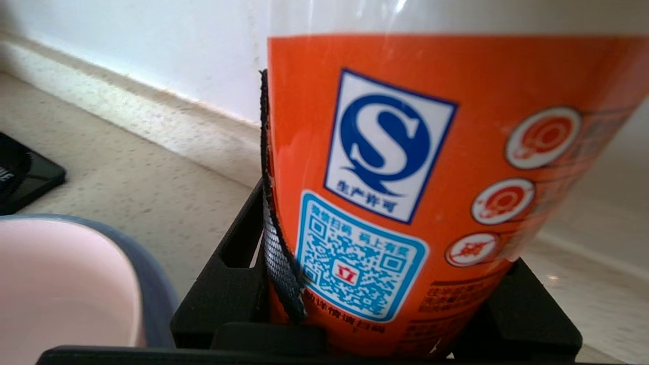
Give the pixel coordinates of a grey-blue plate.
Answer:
[154,289]

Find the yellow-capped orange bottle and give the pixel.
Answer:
(405, 152)

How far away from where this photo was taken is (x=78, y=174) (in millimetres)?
252

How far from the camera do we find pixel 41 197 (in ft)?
0.754

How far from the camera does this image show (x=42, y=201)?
228mm
